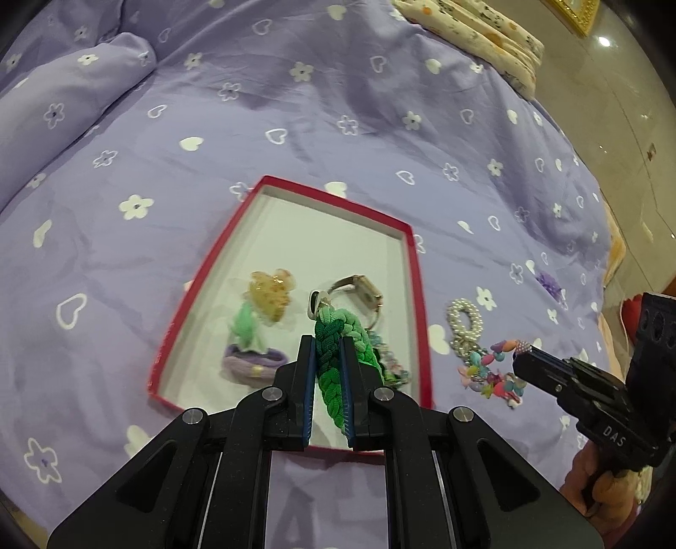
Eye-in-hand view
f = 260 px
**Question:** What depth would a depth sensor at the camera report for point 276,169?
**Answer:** 35.7cm

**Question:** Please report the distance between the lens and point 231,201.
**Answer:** 29.3cm

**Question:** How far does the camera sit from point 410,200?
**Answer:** 41.1cm

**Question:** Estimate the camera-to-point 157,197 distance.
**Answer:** 25.6cm

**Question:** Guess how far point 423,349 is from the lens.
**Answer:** 22.8cm

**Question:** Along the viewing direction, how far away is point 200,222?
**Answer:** 26.0cm

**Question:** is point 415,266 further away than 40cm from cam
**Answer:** no

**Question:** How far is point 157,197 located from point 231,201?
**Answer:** 9.6cm

